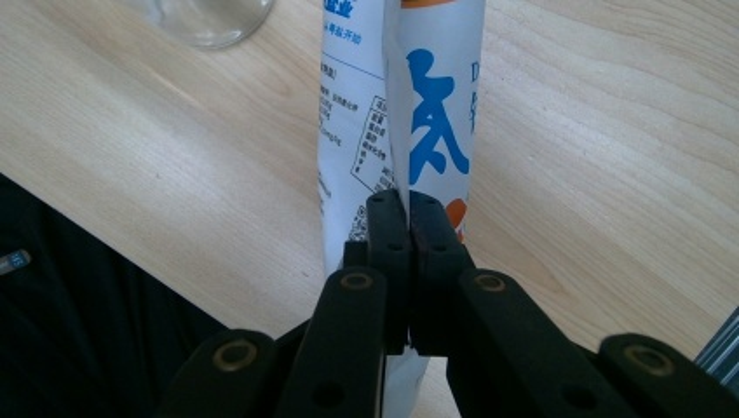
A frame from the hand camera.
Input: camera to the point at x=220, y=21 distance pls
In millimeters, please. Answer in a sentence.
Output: The camera is separated from the point at x=220, y=21 by 212 mm.
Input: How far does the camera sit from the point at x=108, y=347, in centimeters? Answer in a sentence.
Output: Along the camera's viewing axis, the point at x=108, y=347 is 27.9 cm out.
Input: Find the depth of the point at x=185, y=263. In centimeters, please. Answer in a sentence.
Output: The point at x=185, y=263 appears at a camera distance of 22.4 cm.
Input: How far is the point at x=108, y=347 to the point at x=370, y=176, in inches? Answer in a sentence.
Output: The distance separating the point at x=108, y=347 and the point at x=370, y=176 is roughly 10.7 in.
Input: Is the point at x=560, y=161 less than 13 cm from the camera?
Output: No
